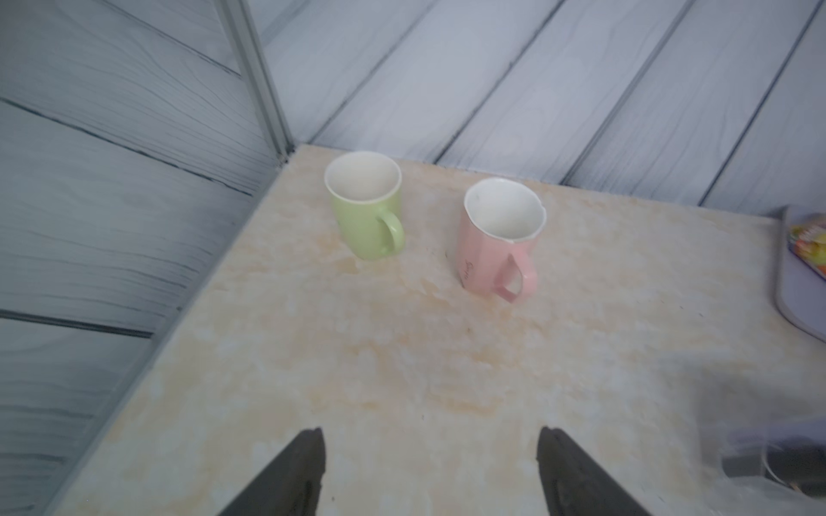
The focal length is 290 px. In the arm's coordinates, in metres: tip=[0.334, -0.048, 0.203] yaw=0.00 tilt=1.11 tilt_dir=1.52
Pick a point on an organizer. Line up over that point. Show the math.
Organizer: at (760, 465)
Going straight down, the gripper lands at: (403, 476)
Error right in the picture ≈ 0.279 m
Error up in the picture ≈ 0.003 m
Picture right, in the arm's axes = (cos(yaw), sin(yaw)) = (cos(0.00), sin(0.00)) = (1.000, 0.000)
Picture up, in the arm's axes = (-sin(yaw), cos(yaw)) = (0.000, 1.000)
Move = error right × picture right + error up × picture up = 0.279 × (1.000, 0.000) + 0.003 × (0.000, 1.000) = (0.279, 0.003) m
Goal = tip + move = (0.334, -0.048) + (0.279, 0.003) = (0.613, -0.045) m
Distance to move = √(0.279² + 0.003²) = 0.279 m
Lined up to begin with (within 0.02 m)? 0.279 ≥ 0.02, so no
